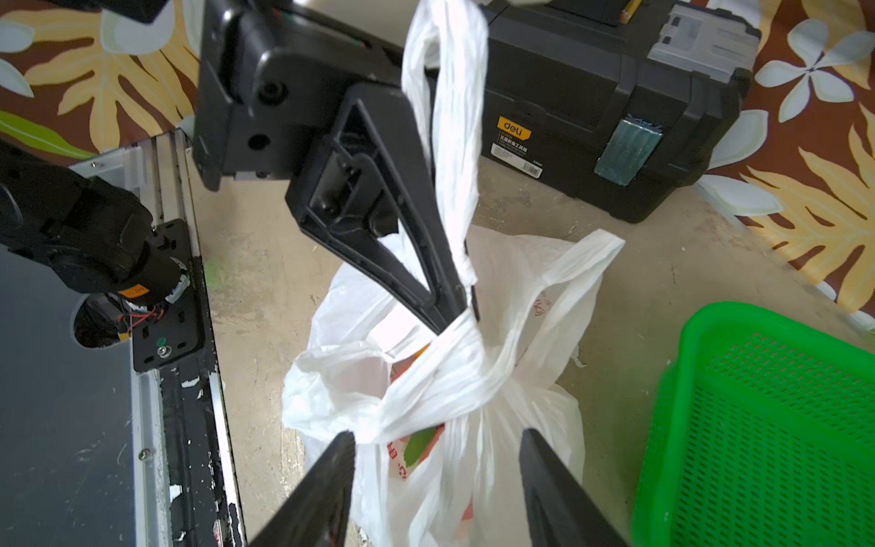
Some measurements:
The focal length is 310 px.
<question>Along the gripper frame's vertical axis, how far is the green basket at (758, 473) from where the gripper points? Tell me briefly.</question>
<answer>The gripper should go 21.5 cm down.</answer>
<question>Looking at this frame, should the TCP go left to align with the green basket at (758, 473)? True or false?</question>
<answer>False</answer>
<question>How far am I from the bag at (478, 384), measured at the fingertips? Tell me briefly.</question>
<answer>It measures 2.2 cm.</answer>
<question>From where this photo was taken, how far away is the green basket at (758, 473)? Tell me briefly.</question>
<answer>30.5 cm from the camera.</answer>
